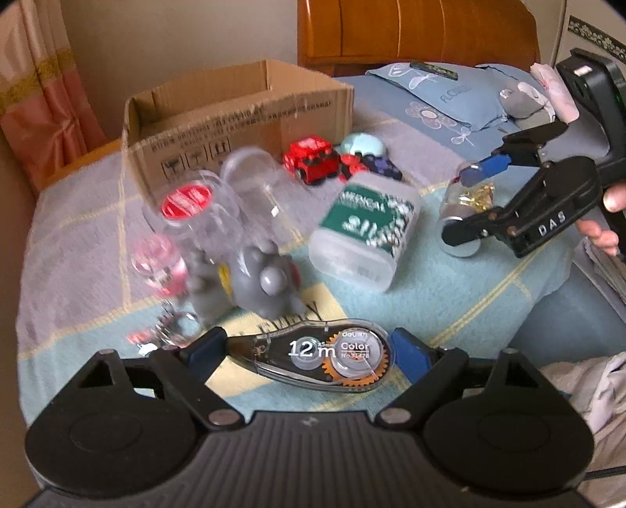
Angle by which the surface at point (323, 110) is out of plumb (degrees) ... 3 deg
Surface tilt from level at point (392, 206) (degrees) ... 4 deg
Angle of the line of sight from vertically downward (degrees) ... 40 deg
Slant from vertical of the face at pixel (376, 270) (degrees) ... 2 deg
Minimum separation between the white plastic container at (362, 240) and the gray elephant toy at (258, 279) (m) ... 0.017 m
